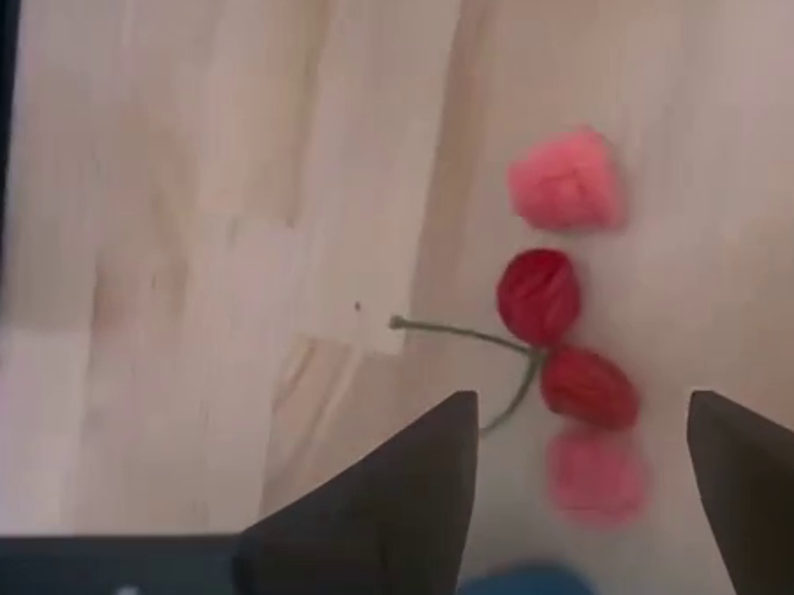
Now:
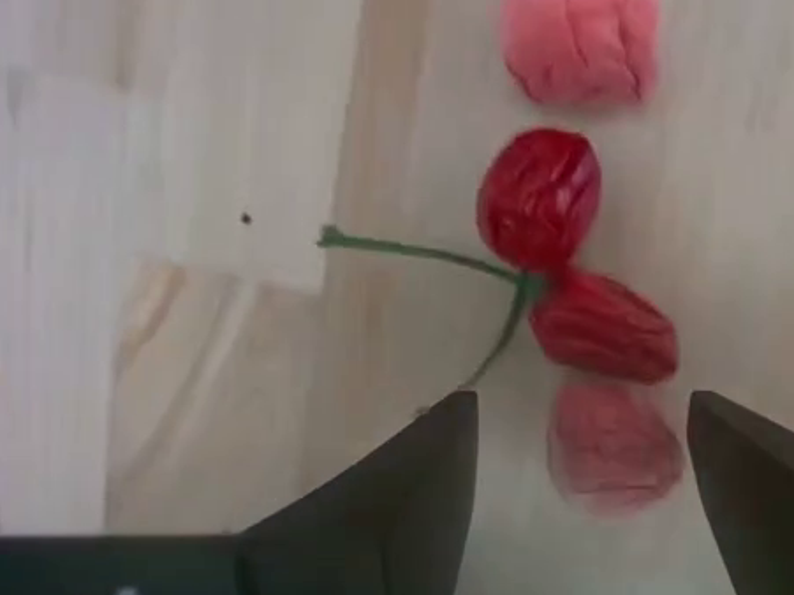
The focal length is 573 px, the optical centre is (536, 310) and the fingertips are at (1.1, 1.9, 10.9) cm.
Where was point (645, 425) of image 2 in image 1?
[613, 461]
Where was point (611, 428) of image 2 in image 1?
[590, 462]
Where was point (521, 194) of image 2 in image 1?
[523, 294]
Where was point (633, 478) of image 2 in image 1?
[603, 502]
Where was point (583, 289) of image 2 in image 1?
[570, 360]
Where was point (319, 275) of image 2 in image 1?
[400, 347]
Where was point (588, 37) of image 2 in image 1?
[557, 193]
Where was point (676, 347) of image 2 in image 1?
[637, 403]
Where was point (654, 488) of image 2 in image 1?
[618, 510]
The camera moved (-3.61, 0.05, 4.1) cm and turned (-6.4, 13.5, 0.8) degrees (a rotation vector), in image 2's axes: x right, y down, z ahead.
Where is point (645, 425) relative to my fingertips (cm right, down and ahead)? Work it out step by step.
Same point in image 1: (613, 461)
Lens distortion: small
With the camera's turn undone = (613, 461) rotated by (6.4, -13.5, -0.8) degrees = (479, 393)
Disparity in x = 479 - 645 = -166 px
Pixels from centre = 479 - 536 = -57 px
Depth = (focal length * move right - pixels from centre * move ahead) / disparity = (573 * (-3.61) - (-57) * 4.1) / (-166) = (-2068.53 - (-233.7)) / (-166) = -1834.83 / (-166) = 11.1 cm
Right of the camera = (x - centre x) * depth / focal length = (645 - 536) * 11.1 / 573 = 2.1 cm
Down from the camera = (y - centre y) * depth / focal length = (425 - 310) * 11.1 / 573 = 2.2 cm
From the fingertips = (right, down, depth) - fingertips = (2.1, 2.2, 11.1) - (1.1, 1.9, 10.9) = (1.0, 0.3, 0.2) cm
Between the fingers? yes
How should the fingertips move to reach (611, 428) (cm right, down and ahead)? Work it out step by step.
Same point in image 1: (590, 462)
Lens distortion: small
With the camera's turn undone = (590, 462) rotated by (6.4, -13.5, -0.8) degrees = (456, 396)
Disparity in x = 456 - 611 = -155 px
Pixels from centre = 456 - 536 = -80 px
Depth = (focal length * move right - pixels from centre * move ahead) / disparity = (573 * (-3.61) - (-80) * 4.1) / (-155) = (-2068.53 - (-328)) / (-155) = -1740.53 / (-155) = 11.2 cm
Right of the camera = (x - centre x) * depth / focal length = (611 - 536) * 11.2 / 573 = 1.5 cm
Down from the camera = (y - centre y) * depth / focal length = (428 - 310) * 11.2 / 573 = 2.3 cm
From the fingertips = (right, down, depth) - fingertips = (1.5, 2.3, 11.2) - (1.1, 1.9, 10.9) = (0.4, 0.4, 0.3) cm
Between the fingers? yes
